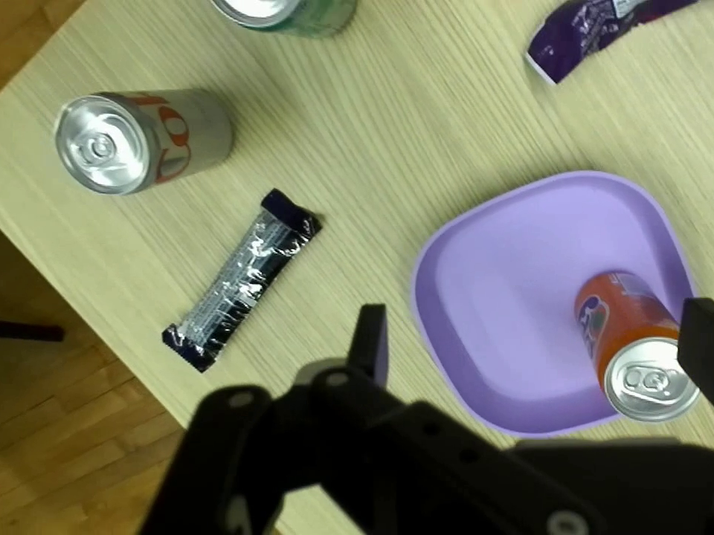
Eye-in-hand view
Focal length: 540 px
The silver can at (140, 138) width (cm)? 5.6 cm
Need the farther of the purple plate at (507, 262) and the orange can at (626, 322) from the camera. the purple plate
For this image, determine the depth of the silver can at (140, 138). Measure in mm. 293 mm
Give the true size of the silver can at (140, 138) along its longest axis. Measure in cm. 10.7 cm
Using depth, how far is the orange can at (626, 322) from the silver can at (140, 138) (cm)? 28.8 cm
